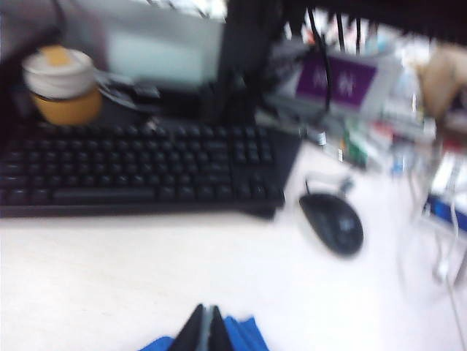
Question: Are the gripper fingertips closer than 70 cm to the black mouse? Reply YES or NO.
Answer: YES

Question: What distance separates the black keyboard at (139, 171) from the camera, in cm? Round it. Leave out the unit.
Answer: 43

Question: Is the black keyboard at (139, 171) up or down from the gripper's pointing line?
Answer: down

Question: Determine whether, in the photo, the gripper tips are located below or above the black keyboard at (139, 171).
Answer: below

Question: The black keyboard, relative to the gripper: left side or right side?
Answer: left

